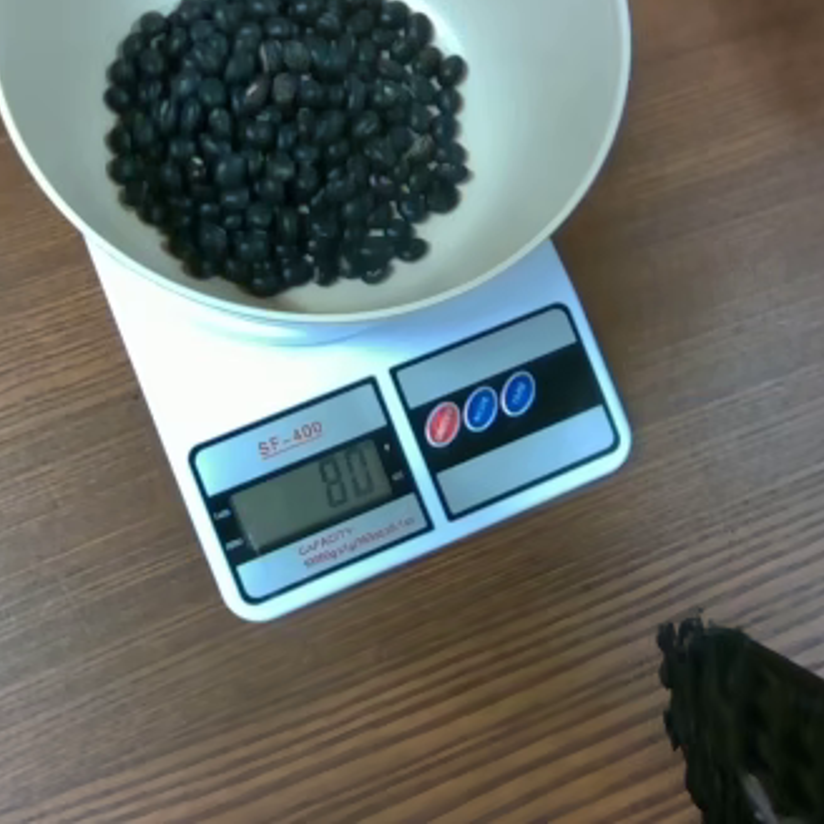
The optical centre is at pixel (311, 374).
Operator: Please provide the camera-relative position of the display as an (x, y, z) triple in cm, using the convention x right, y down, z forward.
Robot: 0.9, 3.6, 27.2
